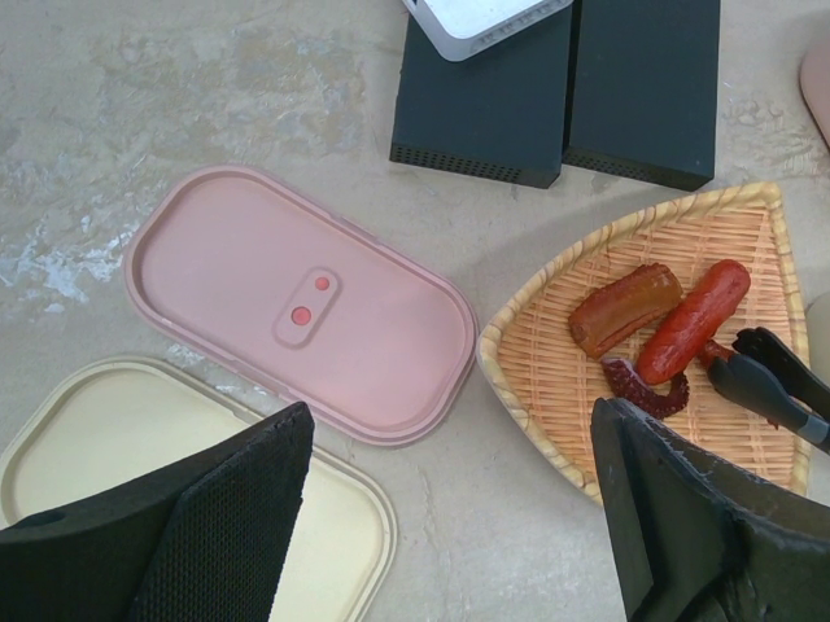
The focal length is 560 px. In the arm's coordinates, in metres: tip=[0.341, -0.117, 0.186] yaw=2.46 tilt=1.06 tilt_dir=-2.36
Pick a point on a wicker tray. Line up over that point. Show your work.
Wicker tray: at (717, 226)
Where the gripper would land: (412, 420)
Error right in the picture ~ 0.183 m
Error up in the picture ~ 0.120 m
Picture right, in the arm's axes = (cos(yaw), sin(yaw)) = (cos(2.46), sin(2.46)) = (-0.777, 0.630)
Picture up, in the arm's axes = (-sin(yaw), cos(yaw)) = (-0.630, -0.777)
Move = error right * picture right + error up * picture up = 0.183 * (-0.777, 0.630) + 0.120 * (-0.630, -0.777) = (-0.218, 0.022) m
Goal = tip + move = (0.341, -0.117) + (-0.218, 0.022) = (0.123, -0.095) m
Distance to move = sqrt((-0.218)**2 + 0.022**2) = 0.219 m
Already lined up (within 0.02 m)? 0.219 >= 0.02, so no
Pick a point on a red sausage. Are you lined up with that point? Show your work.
Red sausage: at (694, 320)
Where the gripper would land: (412, 420)
Error right in the picture ~ 0.160 m
Error up in the picture ~ 0.058 m
Picture right, in the arm's axes = (cos(yaw), sin(yaw)) = (cos(2.46), sin(2.46)) = (-0.777, 0.630)
Picture up, in the arm's axes = (-sin(yaw), cos(yaw)) = (-0.630, -0.777)
Move = error right * picture right + error up * picture up = 0.160 * (-0.777, 0.630) + 0.058 * (-0.630, -0.777) = (-0.161, 0.056) m
Goal = tip + move = (0.341, -0.117) + (-0.161, 0.056) = (0.180, -0.061) m
Distance to move = sqrt((-0.161)**2 + 0.056**2) = 0.170 m
Lined up (within 0.02 m)? 0.170 >= 0.02, so no
